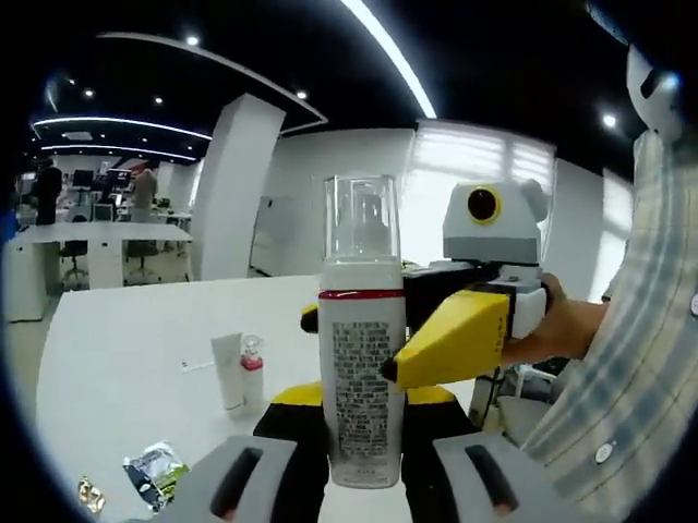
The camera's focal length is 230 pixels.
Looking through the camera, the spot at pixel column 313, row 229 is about 2.99 meters away.
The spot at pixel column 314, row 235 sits 2.99 meters from the camera.
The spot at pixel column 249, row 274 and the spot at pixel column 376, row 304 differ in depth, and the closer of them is the spot at pixel column 376, row 304.
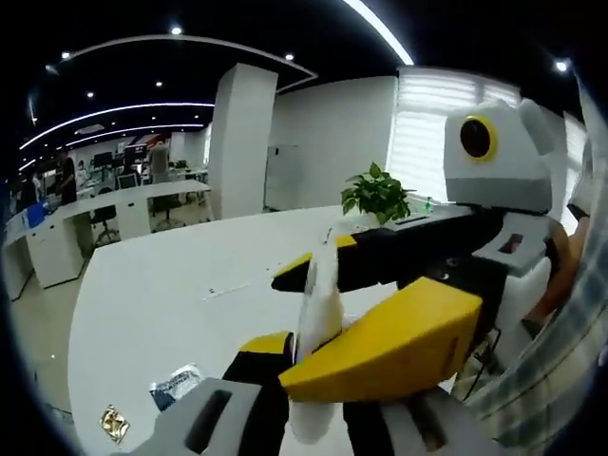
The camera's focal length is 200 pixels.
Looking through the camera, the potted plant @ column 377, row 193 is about 0.91 meters away.
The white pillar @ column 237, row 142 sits 2.25 meters from the camera.
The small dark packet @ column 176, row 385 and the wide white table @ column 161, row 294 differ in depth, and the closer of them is the small dark packet.
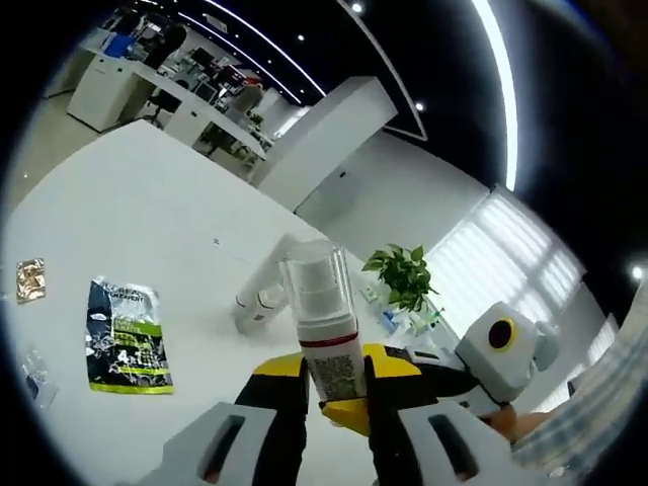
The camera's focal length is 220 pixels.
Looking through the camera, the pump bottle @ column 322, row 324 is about 0.09 meters away.
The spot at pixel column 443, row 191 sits 2.47 meters from the camera.
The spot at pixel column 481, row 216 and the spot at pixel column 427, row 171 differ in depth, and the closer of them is the spot at pixel column 481, row 216.
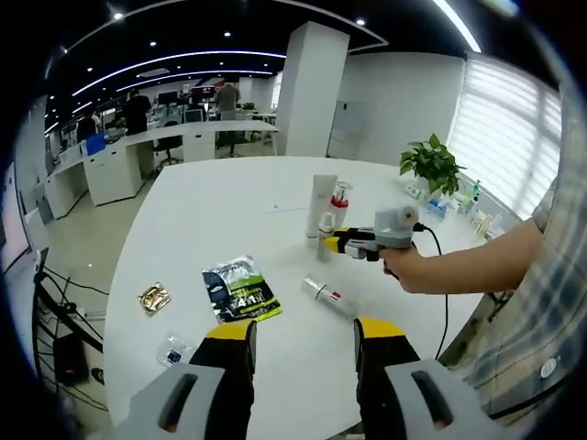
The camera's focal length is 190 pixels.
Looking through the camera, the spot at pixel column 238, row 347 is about 0.07 meters away.
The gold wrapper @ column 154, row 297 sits 0.28 meters from the camera.
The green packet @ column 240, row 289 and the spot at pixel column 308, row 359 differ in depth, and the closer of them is the spot at pixel column 308, row 359.
